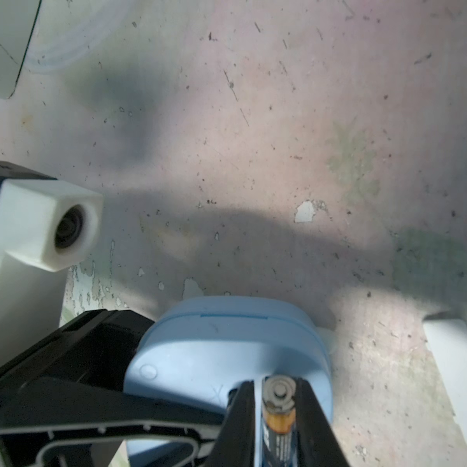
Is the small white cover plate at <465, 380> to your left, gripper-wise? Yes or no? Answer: No
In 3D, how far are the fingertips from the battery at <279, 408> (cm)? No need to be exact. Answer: 2 cm
